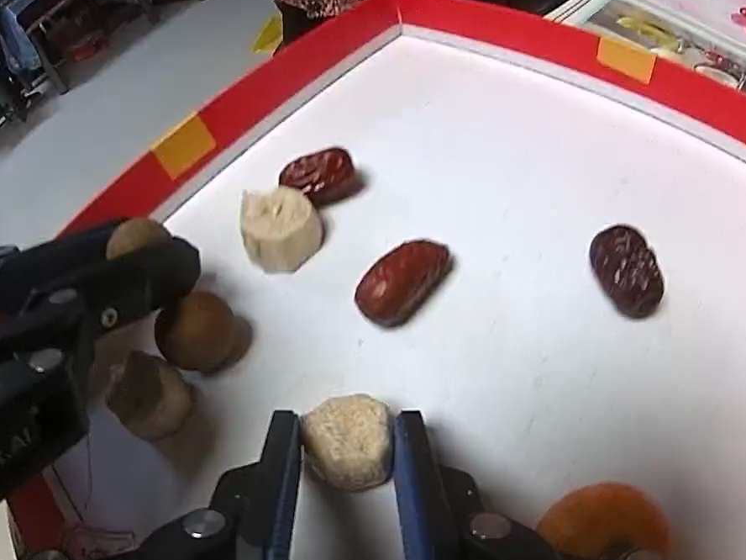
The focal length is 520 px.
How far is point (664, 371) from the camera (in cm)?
12.2
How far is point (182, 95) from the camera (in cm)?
213.6
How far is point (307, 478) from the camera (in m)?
0.131
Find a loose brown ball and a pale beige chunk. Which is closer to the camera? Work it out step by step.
Loose brown ball: pixel (198, 330), depth ≈ 14.7 cm
Pale beige chunk: pixel (350, 441), depth ≈ 11.6 cm
Comparison: 11.6 < 14.7
Closer to the camera: pale beige chunk
